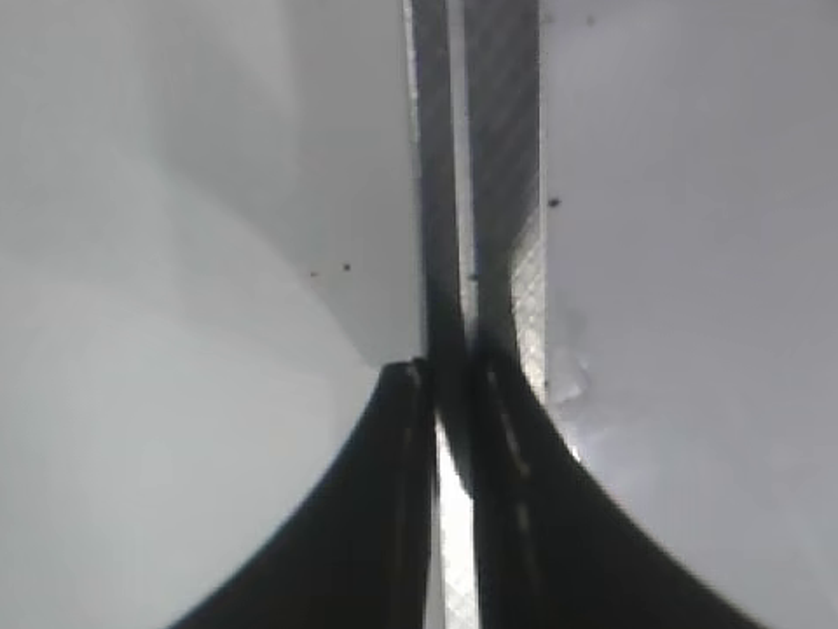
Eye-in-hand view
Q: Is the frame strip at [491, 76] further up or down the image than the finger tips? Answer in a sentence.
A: The frame strip at [491, 76] is further up in the image.
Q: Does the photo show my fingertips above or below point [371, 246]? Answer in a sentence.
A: In the photo, the fingertips are below point [371, 246].
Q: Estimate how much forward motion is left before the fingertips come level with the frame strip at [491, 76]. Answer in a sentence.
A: The along-axis distance from the fingertips to the frame strip at [491, 76] works out to 12 mm.
